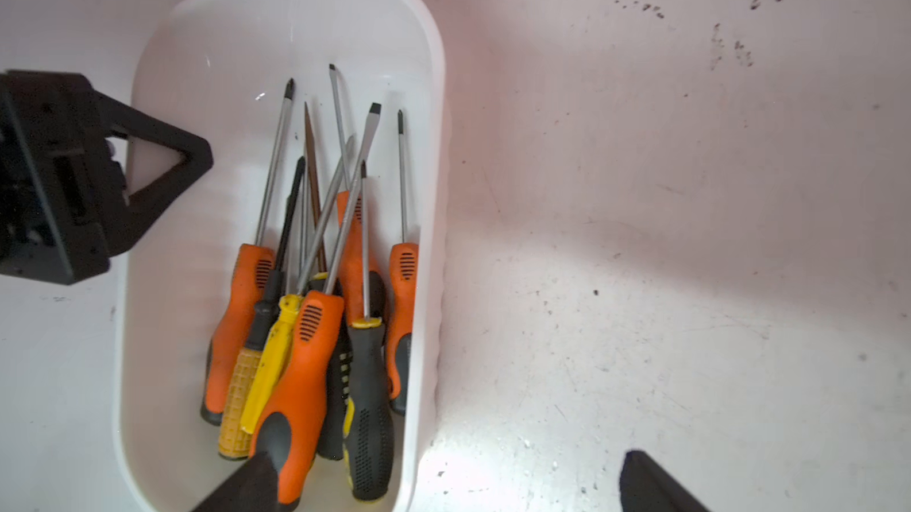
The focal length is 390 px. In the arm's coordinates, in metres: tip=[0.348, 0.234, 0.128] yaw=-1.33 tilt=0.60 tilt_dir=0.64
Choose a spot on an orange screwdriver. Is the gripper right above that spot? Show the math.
Orange screwdriver: at (254, 256)
Where the gripper would land: (514, 374)
Offset right in the picture ~ -0.152 m
Offset up in the picture ~ 0.059 m
Picture right, in the arm's axes = (cos(yaw), sin(yaw)) = (cos(-1.33), sin(-1.33)) = (0.238, -0.971)
Picture up, in the arm's axes = (-sin(yaw), cos(yaw)) = (0.971, 0.238)
Move = offset right * picture right + offset up * picture up = -0.152 * (0.238, -0.971) + 0.059 * (0.971, 0.238) = (0.021, 0.162) m
Goal = tip + move = (0.348, 0.234) + (0.021, 0.162) = (0.369, 0.396) m
Distance to move = sqrt(0.021**2 + 0.162**2) = 0.163 m
Lined up (within 0.02 m)? 0.163 >= 0.02, so no
